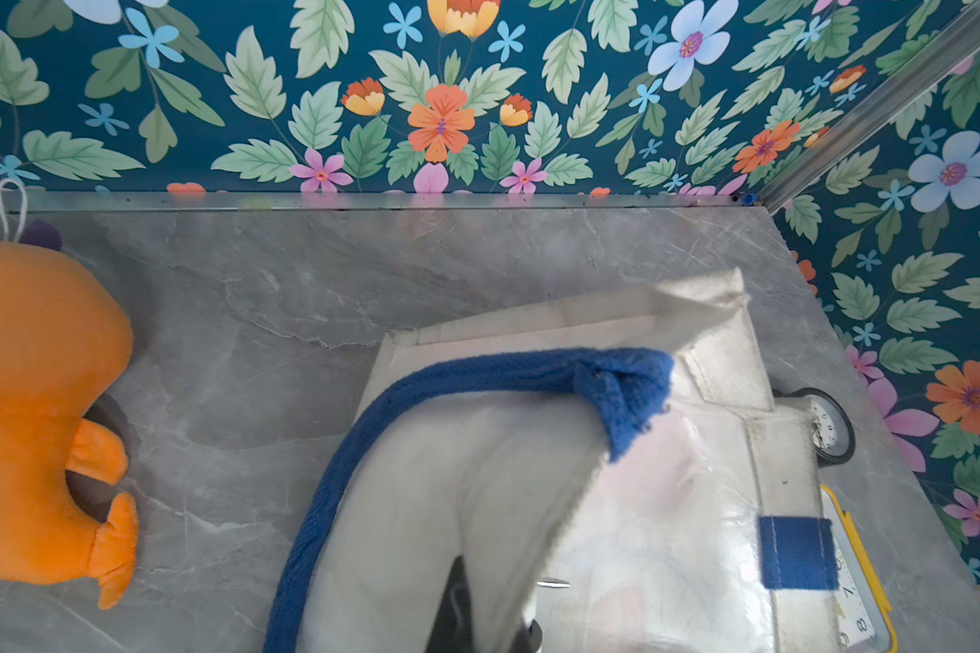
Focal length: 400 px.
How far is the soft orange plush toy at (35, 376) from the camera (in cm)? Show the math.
Actual size ≈ 19.8 cm
Edge pixels: (35, 246), (35, 583)
Apparent size = 583 - 246 = 337 px
Distance from the camera = focal length · actual size / apparent size = 400 · 19.8 / 337 = 23.5 cm
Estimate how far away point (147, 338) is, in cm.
33.1
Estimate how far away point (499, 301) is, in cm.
44.3
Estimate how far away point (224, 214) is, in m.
0.392
